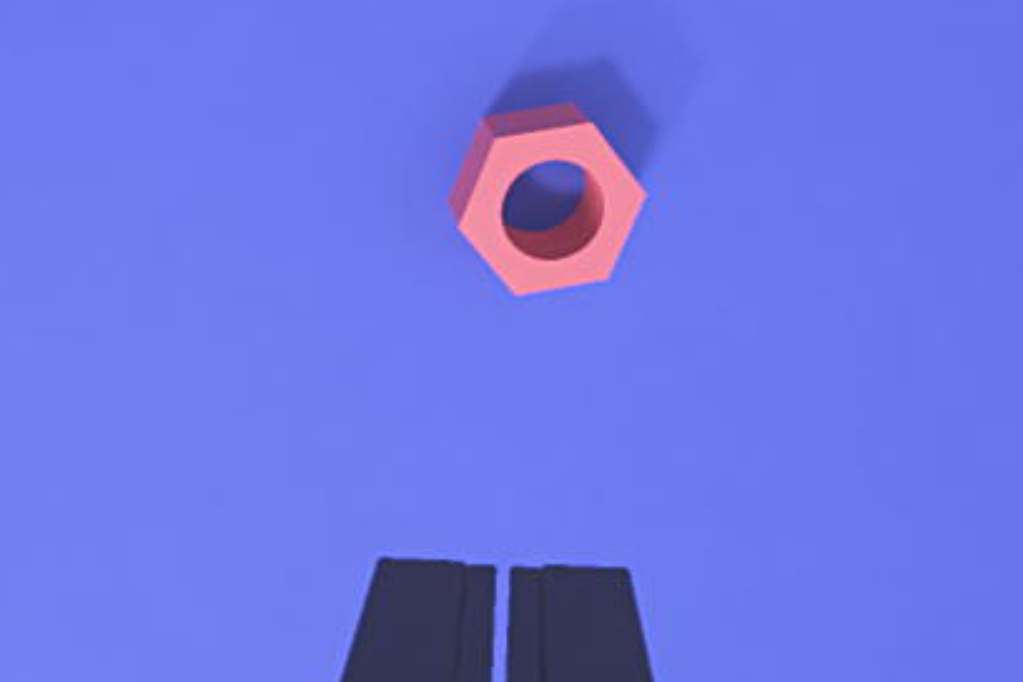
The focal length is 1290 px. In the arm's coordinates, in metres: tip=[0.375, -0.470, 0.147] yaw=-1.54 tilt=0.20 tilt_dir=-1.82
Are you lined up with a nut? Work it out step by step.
Nut: pixel (577, 234)
Going straight down, the gripper lands at: (380, 183)
Error right in the image ~ 0.031 m
Error up in the image ~ -0.007 m
Image right, in the arm's axes = (cos(yaw), sin(yaw)) = (cos(-1.54), sin(-1.54)) = (0.031, -1.000)
Image up, in the arm's axes = (-sin(yaw), cos(yaw)) = (1.000, 0.031)
Move = error right * image right + error up * image up = 0.031 * (0.031, -1.000) + (-0.007) * (1.000, 0.031) = (-0.006, -0.031) m
Target = tip + move = (0.375, -0.470) + (-0.006, -0.031) = (0.369, -0.501) m
Distance to move = sqrt((-0.006)**2 + (-0.031)**2) = 0.032 m
Lined up (within 0.02 m)? 0.032 >= 0.02, so no
